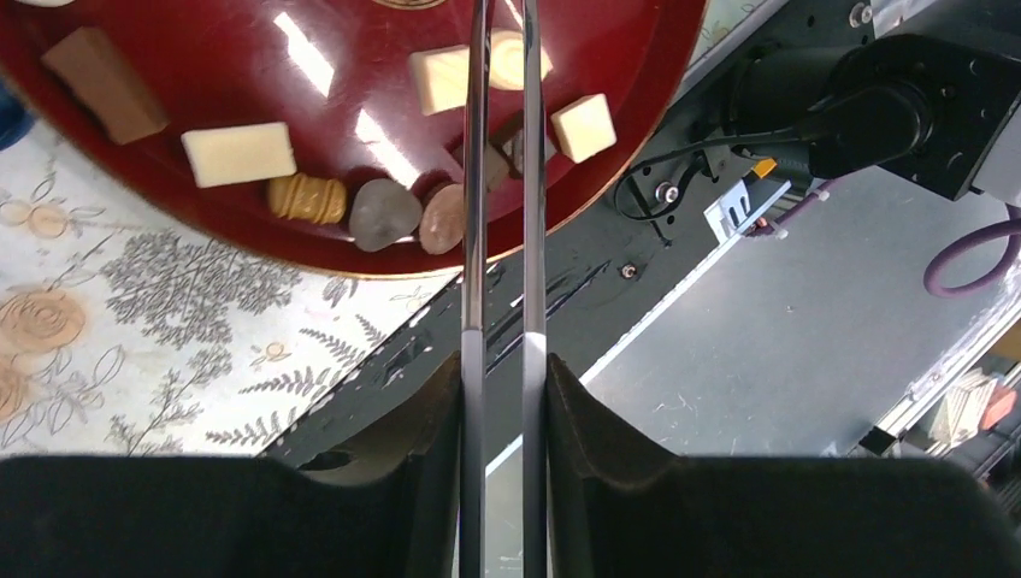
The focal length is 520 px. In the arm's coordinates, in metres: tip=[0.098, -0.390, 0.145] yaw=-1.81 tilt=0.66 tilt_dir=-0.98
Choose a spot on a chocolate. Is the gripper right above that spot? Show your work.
Chocolate: pixel (87, 60)
Where the gripper would land: (393, 247)
Gap right in the image: about -0.098 m
Gap up in the image: about 0.080 m
Image right, in the arm's axes = (cos(yaw), sin(yaw)) = (cos(-1.81), sin(-1.81)) = (-0.237, -0.972)
Image up, in the arm's axes = (-sin(yaw), cos(yaw)) = (0.972, -0.237)
Move = gap right * image right + gap up * image up = -0.098 * (-0.237, -0.972) + 0.080 * (0.972, -0.237) = (0.101, 0.076) m
Goal = tip + move = (0.098, -0.390) + (0.101, 0.076) = (0.199, -0.314) m
Distance to move = sqrt(0.101^2 + 0.076^2) = 0.126 m
Lined up (within 0.02 m)? 0.126 >= 0.02, so no
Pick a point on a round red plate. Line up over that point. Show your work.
Round red plate: pixel (267, 60)
Where the gripper would land: (393, 247)
Gap right in the image: about -0.041 m
Gap up in the image: about 0.081 m
Image right, in the arm's axes = (cos(yaw), sin(yaw)) = (cos(-1.81), sin(-1.81)) = (-0.237, -0.972)
Image up, in the arm's axes = (-sin(yaw), cos(yaw)) = (0.972, -0.237)
Move = gap right * image right + gap up * image up = -0.041 * (-0.237, -0.972) + 0.081 * (0.972, -0.237) = (0.088, 0.021) m
Goal = tip + move = (0.098, -0.390) + (0.088, 0.021) = (0.186, -0.369) m
Distance to move = sqrt(0.088^2 + 0.021^2) = 0.090 m
Lined up to begin with (within 0.02 m)? 0.090 >= 0.02, so no
